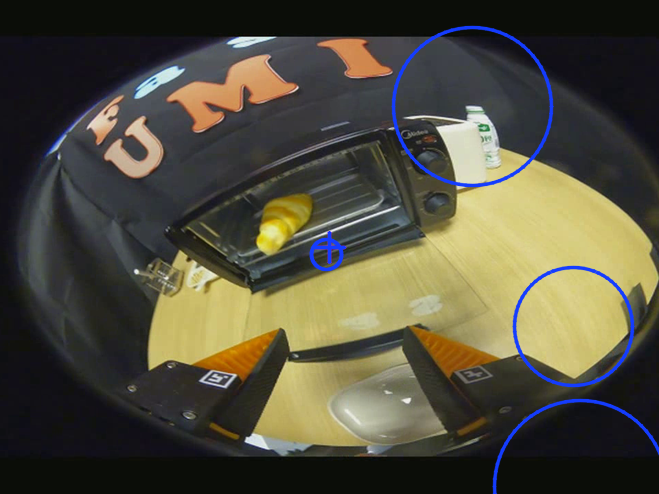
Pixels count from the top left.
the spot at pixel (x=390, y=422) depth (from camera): 14.6 cm
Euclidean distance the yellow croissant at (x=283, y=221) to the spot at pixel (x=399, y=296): 19.7 cm
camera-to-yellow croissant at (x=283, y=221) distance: 31.3 cm
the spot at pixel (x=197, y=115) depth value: 55.2 cm
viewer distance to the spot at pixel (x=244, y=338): 31.7 cm
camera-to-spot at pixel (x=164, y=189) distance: 75.2 cm
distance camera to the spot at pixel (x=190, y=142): 63.0 cm
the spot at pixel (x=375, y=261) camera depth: 33.5 cm
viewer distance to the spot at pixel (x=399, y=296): 27.3 cm
